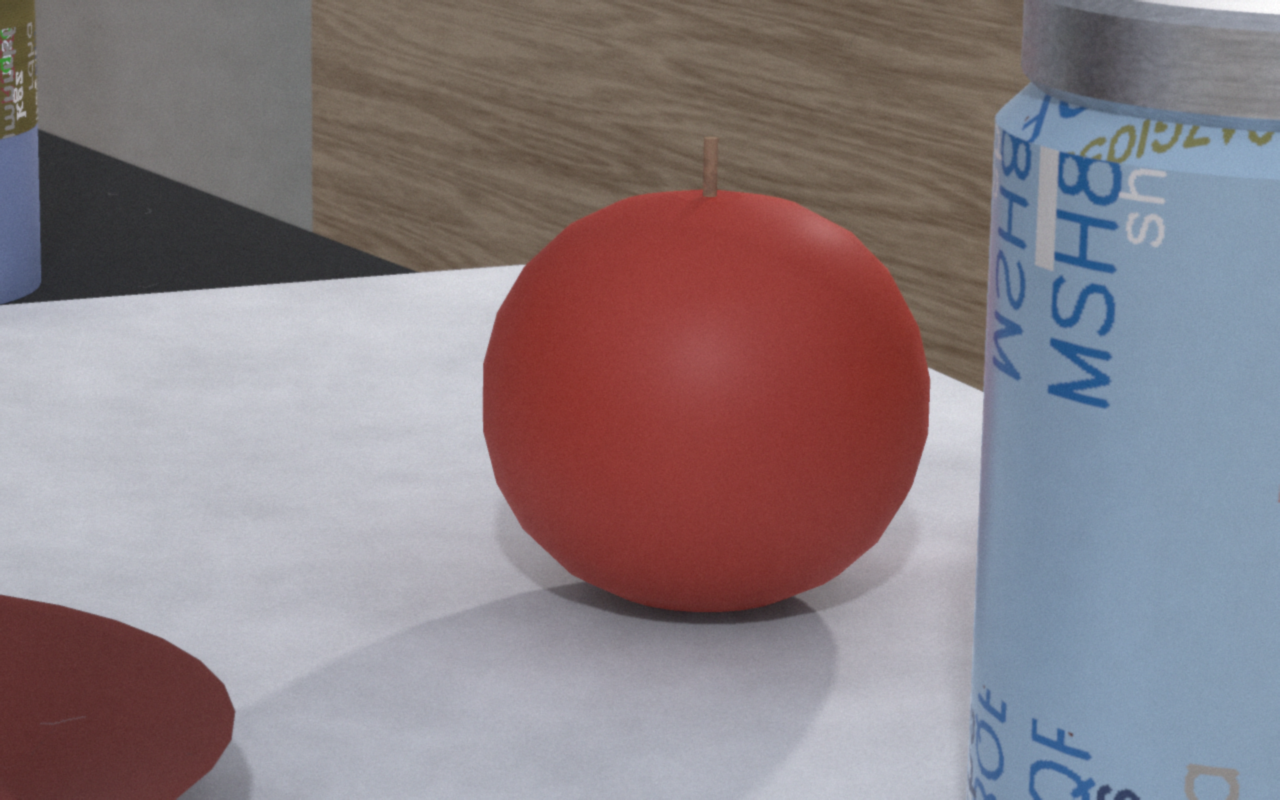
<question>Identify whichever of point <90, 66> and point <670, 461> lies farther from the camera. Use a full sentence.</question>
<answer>Between point <90, 66> and point <670, 461>, the object deeper in the scene is point <90, 66>.</answer>
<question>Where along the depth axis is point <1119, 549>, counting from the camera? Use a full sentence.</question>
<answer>The depth of point <1119, 549> is 0.464 m.</answer>
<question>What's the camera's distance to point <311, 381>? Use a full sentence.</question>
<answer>The camera's distance to point <311, 381> comes out to 0.791 m.</answer>
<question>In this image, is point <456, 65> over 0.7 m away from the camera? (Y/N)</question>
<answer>Y.</answer>
